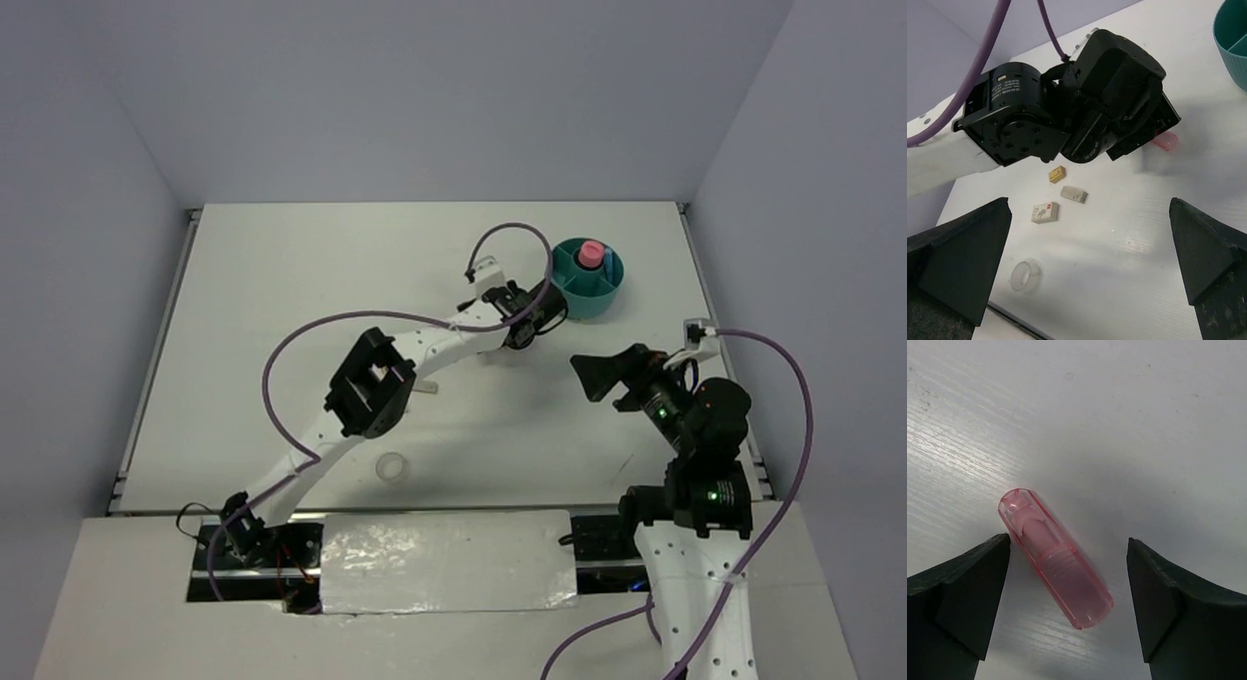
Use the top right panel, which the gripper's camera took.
How wide is the labelled white block at (1044,212), so I know how far to open the claw? No need to be exact.
3 cm
Find the distance between the grey-white block at (1073,193) and the tan block at (1056,174). No need to be exact.
7 cm
